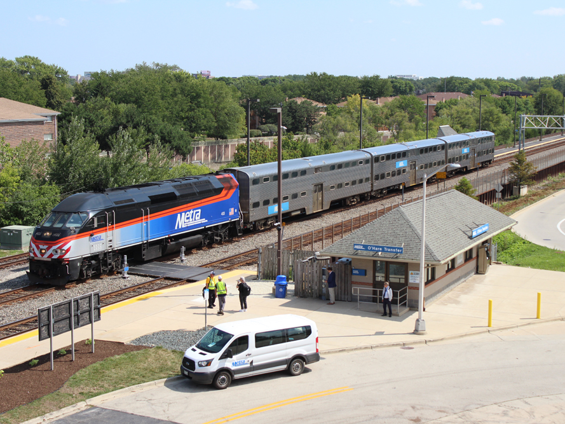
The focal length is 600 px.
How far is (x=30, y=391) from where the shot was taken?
584 inches

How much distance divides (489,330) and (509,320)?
154 cm

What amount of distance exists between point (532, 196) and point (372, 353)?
161ft

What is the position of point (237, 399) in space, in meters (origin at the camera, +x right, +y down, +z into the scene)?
(-1.11, 4.62, 14.69)

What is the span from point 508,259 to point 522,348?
53.3ft

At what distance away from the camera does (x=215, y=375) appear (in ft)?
49.9

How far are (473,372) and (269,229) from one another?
2330cm

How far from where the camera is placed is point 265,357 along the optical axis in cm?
1589

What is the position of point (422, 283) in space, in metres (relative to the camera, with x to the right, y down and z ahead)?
(4.71, 2.41, 19.92)

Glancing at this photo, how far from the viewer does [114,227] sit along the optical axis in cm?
2743

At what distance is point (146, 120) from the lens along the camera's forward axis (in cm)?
7137

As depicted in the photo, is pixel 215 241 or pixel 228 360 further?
pixel 215 241

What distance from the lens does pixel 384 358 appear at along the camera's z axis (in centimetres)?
1762

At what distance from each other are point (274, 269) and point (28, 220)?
20.2m

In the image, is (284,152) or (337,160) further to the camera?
(284,152)

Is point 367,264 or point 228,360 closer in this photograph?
point 228,360

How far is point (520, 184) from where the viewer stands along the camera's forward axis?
59.7 metres

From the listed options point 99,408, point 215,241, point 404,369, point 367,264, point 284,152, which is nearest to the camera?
point 99,408

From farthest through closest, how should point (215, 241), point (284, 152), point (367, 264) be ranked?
point (284, 152)
point (215, 241)
point (367, 264)

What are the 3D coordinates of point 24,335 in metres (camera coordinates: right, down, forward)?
(-8.63, 4.14, 20.00)

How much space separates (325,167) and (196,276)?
1672cm

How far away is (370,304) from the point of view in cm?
2310

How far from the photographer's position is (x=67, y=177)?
43302 mm
